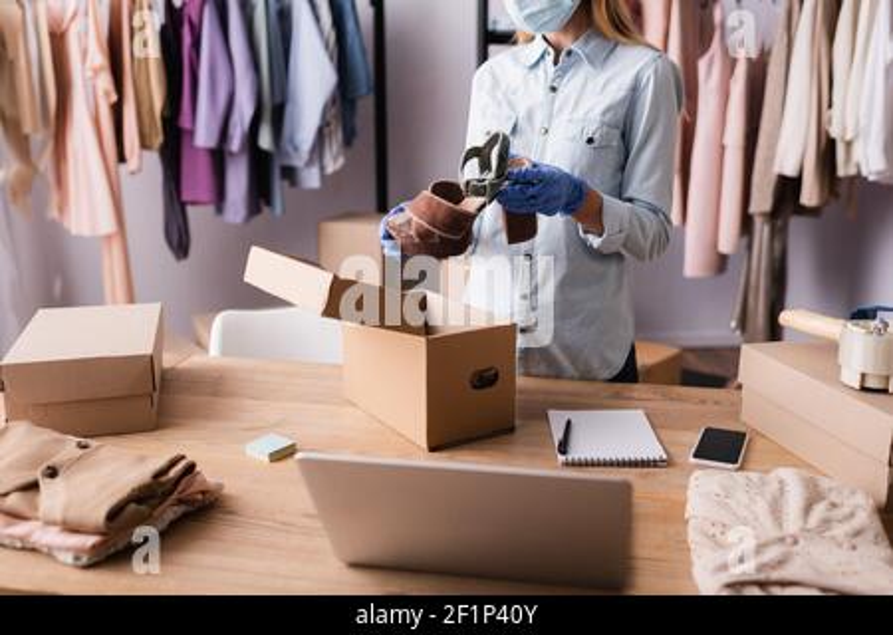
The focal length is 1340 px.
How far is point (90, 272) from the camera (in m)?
3.83
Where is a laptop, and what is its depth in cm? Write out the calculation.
Location: (473, 520)
Edge pixels: (314, 501), (628, 540)
Apparent size = √((628 − 314)² + (540 − 501)²) = 316 px
Actual size ≈ 32.3 cm
Depth = focal length × actual size ÷ apparent size = 1340 × 32.3 ÷ 316 = 137.0 cm
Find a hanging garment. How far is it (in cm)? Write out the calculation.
Location: (739, 149)
Edge pixels: (727, 254), (751, 58)
Apparent size = √((751 − 727)² + (254 − 58)²) = 197 px
Actual size ≈ 50.8 cm
Depth = focal length × actual size ÷ apparent size = 1340 × 50.8 ÷ 197 = 345.5 cm
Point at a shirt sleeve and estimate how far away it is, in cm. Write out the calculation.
Location: (645, 169)
Edge pixels: (630, 254), (665, 58)
Apparent size = √((665 − 630)² + (254 − 58)²) = 199 px
Actual size ≈ 29.1 cm
Depth = focal length × actual size ÷ apparent size = 1340 × 29.1 ÷ 199 = 195.9 cm
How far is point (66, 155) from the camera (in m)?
3.21
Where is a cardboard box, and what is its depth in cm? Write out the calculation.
Location: (407, 354)
Edge pixels: (249, 256), (512, 417)
Apparent size = √((512 − 249)² + (417 − 256)²) = 308 px
Actual size ≈ 39.4 cm
Depth = focal length × actual size ÷ apparent size = 1340 × 39.4 ÷ 308 = 171.4 cm
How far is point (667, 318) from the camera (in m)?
4.14
